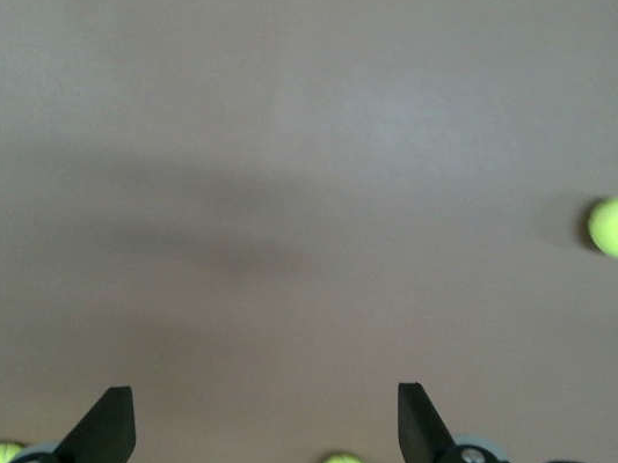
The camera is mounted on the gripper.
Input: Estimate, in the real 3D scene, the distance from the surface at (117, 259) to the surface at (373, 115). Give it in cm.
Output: 36.5 cm
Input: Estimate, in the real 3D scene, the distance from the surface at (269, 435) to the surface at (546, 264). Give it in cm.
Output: 41.5 cm
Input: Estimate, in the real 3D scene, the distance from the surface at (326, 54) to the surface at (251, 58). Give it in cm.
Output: 8.7 cm
